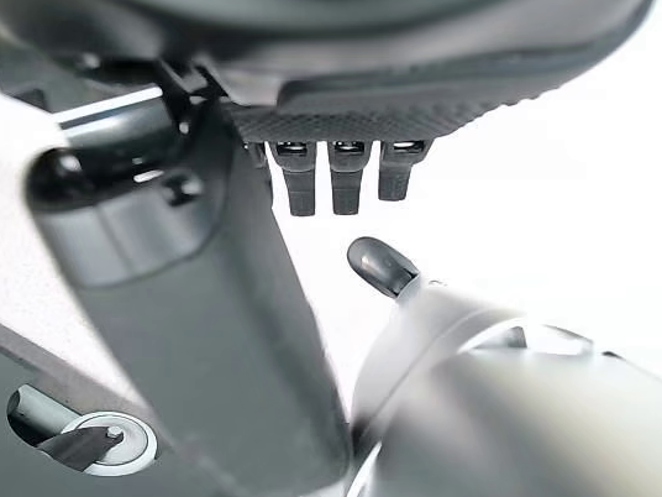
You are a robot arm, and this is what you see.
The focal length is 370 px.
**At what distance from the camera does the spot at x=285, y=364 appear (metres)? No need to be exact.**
about 0.07 metres

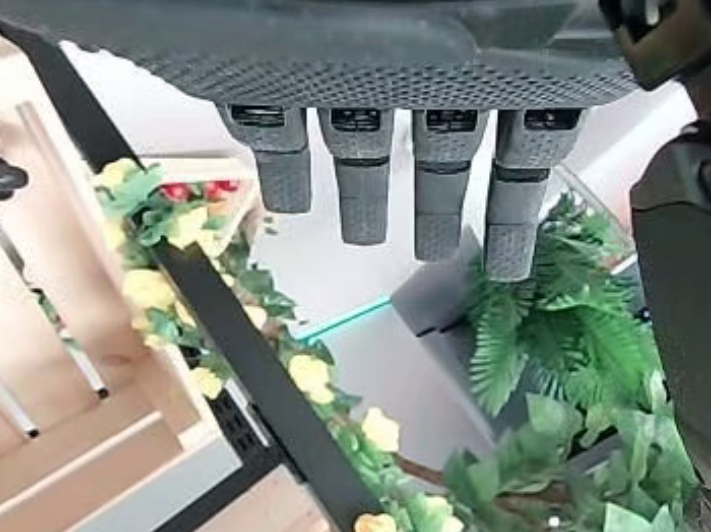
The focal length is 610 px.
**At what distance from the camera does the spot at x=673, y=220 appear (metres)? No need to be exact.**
about 0.08 metres

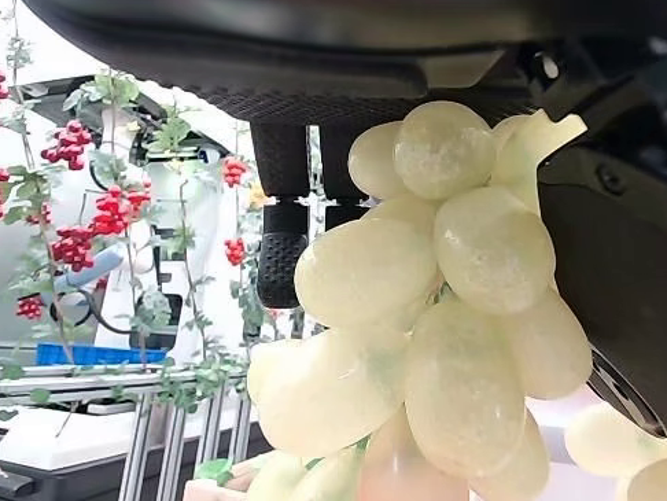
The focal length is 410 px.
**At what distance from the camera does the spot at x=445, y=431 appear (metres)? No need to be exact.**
about 0.07 metres

